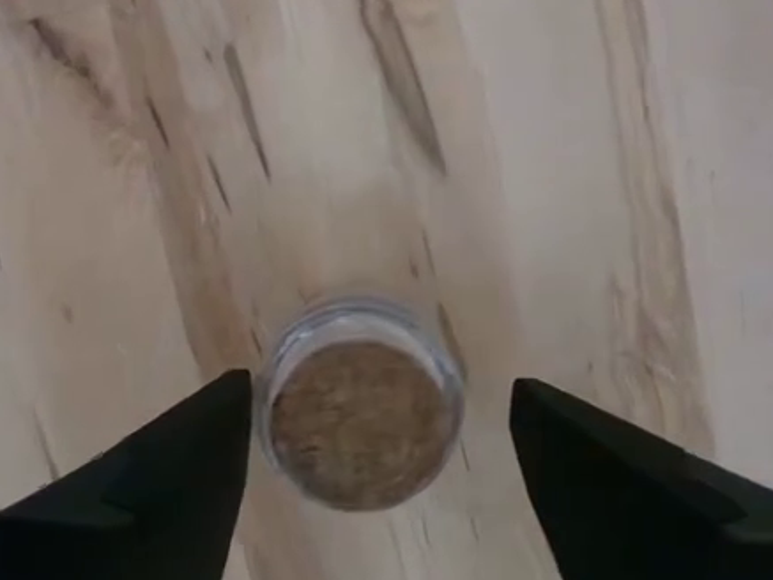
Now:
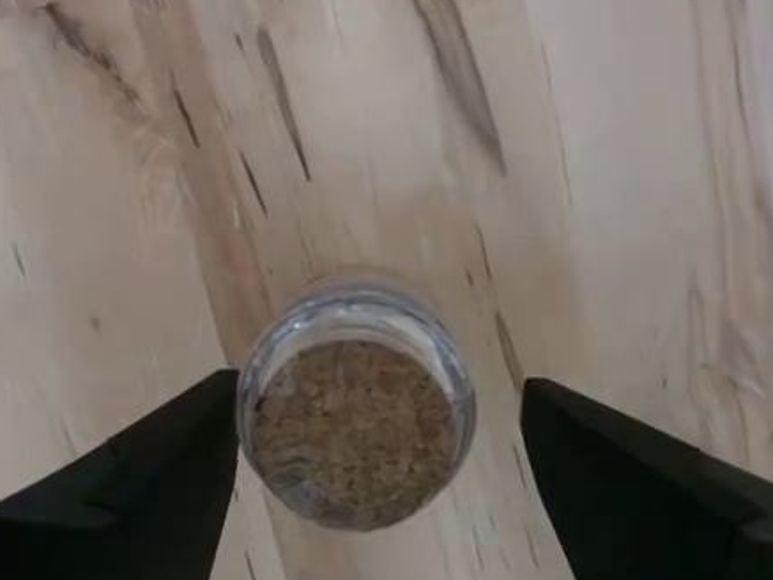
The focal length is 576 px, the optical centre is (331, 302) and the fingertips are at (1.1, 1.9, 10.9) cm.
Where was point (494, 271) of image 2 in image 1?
[437, 266]
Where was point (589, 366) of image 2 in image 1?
[526, 354]
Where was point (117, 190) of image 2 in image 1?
[92, 187]
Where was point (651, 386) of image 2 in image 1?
[580, 372]
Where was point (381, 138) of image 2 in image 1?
[335, 145]
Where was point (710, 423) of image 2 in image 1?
[631, 406]
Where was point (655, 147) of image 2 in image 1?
[576, 155]
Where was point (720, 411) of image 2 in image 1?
[640, 394]
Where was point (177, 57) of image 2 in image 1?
[151, 66]
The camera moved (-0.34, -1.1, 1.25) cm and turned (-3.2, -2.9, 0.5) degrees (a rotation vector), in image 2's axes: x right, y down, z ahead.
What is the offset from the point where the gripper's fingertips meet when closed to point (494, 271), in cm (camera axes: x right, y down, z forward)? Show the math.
Match in image 1: (437, 266)
Lens distortion: small
Corrected for the turn = (437, 266) rotated by (3.2, 2.9, -0.5) degrees = (468, 232)
Parallax in y = 232 - 271 = -39 px
Pixels from centre = 232 - 302 = -70 px
Depth = (focal length * move down - pixels from centre * move ahead) / parallax = (576 * (-1.1) - (-70) * 1.25) / (-39) = (-633.6 - (-87.5)) / (-39) = -546.1 / (-39) = 14.0 cm
Right of the camera = (x - centre x) * depth / focal length = (494 - 331) * 14.0 / 576 = 4.0 cm
Down from the camera = (y - centre y) * depth / focal length = (271 - 302) * 14.0 / 576 = -0.8 cm
Offset = (right, down, depth) - fingertips = (4.0, -0.8, 14.0) - (1.1, 1.9, 10.9) = (2.9, -2.7, 3.1) cm
Between the fingers? no
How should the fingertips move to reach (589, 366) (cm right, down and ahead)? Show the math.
Match in image 1: (526, 354)
Lens distortion: small
Corrected for the turn = (526, 354) rotated by (3.2, 2.9, -0.5) degrees = (559, 321)
Parallax in y = 321 - 366 = -45 px
Pixels from centre = 321 - 302 = 19 px
Depth = (focal length * move down - pixels from centre * move ahead) / parallax = (576 * (-1.1) - 19 * 1.25) / (-45) = (-633.6 - 23.75) / (-45) = -657.35 / (-45) = 14.6 cm
Right of the camera = (x - centre x) * depth / focal length = (589 - 331) * 14.6 / 576 = 6.5 cm
Down from the camera = (y - centre y) * depth / focal length = (366 - 302) * 14.6 / 576 = 1.6 cm
Offset = (right, down, depth) - fingertips = (6.5, 1.6, 14.6) - (1.1, 1.9, 10.9) = (5.4, -0.3, 3.7) cm
Between the fingers? no
